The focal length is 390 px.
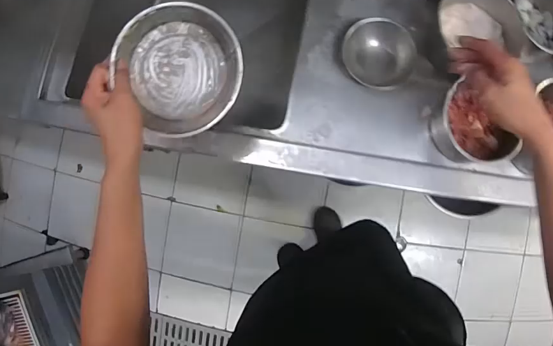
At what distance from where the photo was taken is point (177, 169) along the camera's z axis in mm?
1486

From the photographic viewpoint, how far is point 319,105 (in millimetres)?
694

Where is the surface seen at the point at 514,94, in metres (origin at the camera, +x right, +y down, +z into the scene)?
(0.272, -0.085, 0.382)

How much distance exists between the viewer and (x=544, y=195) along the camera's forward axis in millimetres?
373

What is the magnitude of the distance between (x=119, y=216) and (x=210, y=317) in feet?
3.55

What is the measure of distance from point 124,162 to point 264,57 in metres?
0.65

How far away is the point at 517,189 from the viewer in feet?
2.02

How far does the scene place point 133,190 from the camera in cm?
45.0

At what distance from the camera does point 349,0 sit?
69.3 cm

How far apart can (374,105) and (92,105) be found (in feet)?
1.58

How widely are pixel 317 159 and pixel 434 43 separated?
12.85 inches

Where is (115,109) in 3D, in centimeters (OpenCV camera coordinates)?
(-19.5, -7.4, 43.9)

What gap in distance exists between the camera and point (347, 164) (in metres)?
0.66

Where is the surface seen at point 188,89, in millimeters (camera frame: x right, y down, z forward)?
(-140, -130, 601)

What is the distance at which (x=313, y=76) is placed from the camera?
69.5 centimetres

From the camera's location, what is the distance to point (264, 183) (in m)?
1.47
